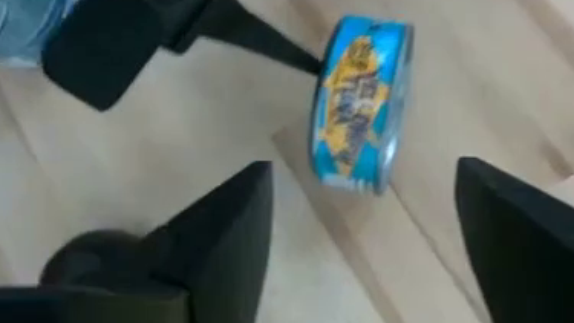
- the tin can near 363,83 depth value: 20.6 cm
